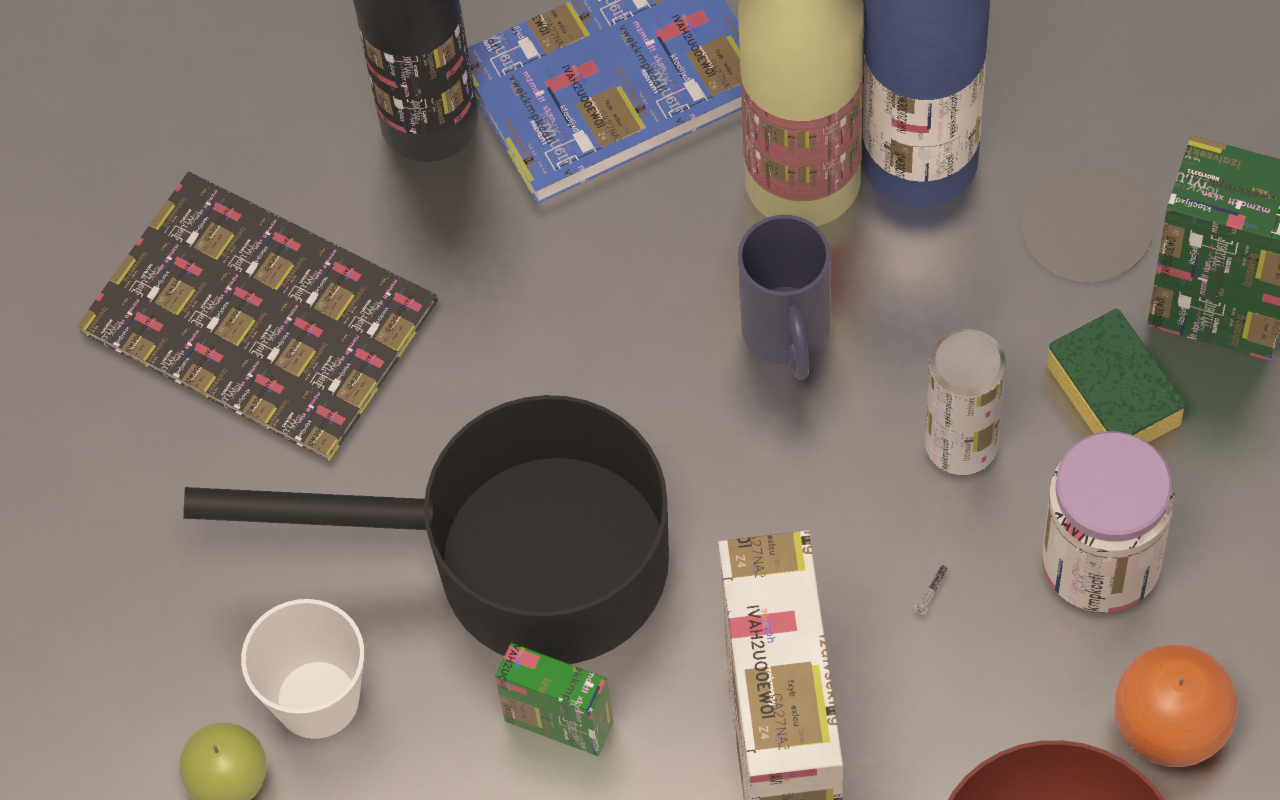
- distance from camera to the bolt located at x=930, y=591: 2.6 meters
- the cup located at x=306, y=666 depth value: 2.6 meters
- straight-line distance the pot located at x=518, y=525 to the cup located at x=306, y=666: 0.2 meters
